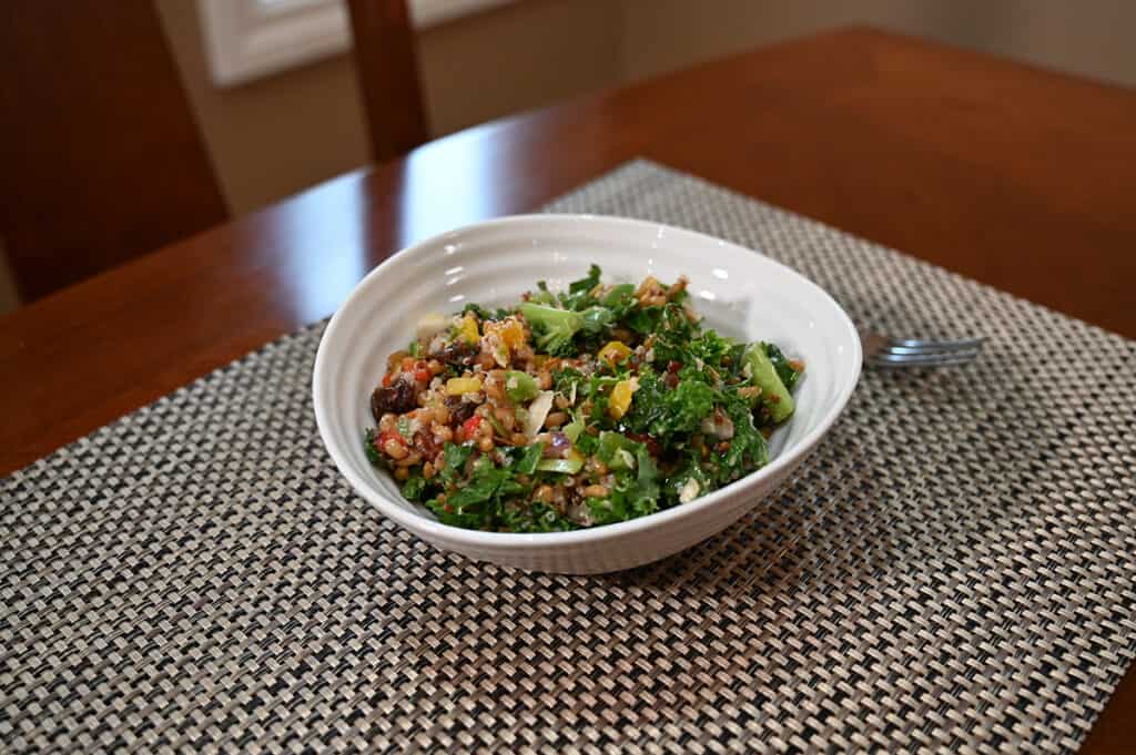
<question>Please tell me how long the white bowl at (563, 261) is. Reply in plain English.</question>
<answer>I'd say 19.8 cm.</answer>
